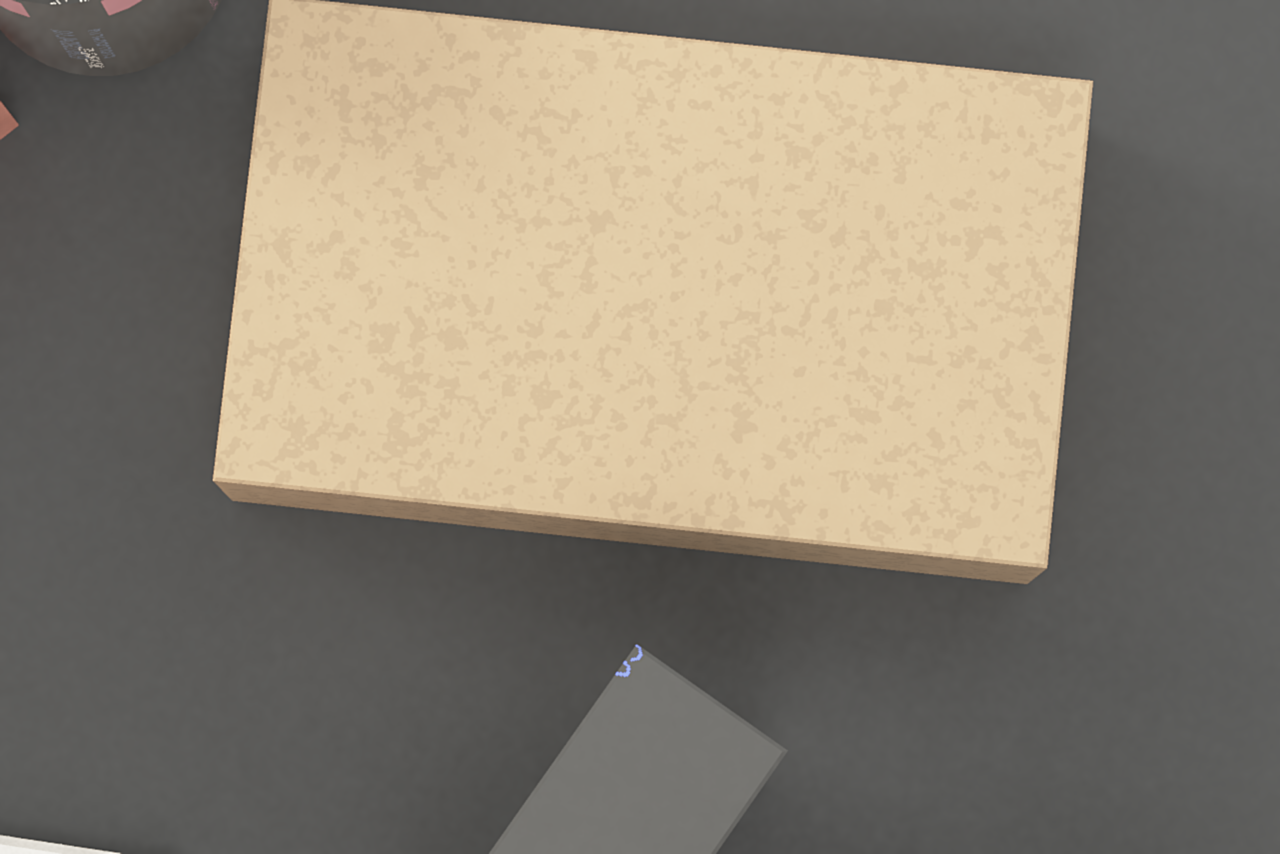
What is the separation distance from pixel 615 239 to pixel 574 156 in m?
0.021

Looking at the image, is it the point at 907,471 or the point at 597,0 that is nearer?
the point at 907,471

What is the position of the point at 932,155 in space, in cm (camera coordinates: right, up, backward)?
(6.6, 6.2, -95.5)

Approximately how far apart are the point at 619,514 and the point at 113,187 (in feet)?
0.506

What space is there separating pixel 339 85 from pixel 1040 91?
0.160 meters

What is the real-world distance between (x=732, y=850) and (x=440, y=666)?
81 mm

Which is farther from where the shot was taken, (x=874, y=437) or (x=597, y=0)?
(x=597, y=0)

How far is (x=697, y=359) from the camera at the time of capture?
94.9cm

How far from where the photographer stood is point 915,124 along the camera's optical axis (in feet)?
3.135

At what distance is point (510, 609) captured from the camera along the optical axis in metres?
0.991

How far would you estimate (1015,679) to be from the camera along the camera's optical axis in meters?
0.990

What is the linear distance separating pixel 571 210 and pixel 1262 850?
0.728 ft

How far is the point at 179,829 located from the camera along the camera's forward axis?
98.5cm

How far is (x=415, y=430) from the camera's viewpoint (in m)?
0.947

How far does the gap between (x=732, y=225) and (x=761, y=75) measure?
0.035m

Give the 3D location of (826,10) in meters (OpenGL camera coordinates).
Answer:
(0.045, 0.100, -1.008)

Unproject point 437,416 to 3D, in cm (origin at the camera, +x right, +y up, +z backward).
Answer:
(-4.6, 0.2, -94.8)

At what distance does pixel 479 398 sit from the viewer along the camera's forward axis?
37.33 inches

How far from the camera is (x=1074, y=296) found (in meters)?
1.000

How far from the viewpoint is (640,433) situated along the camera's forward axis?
3.108ft
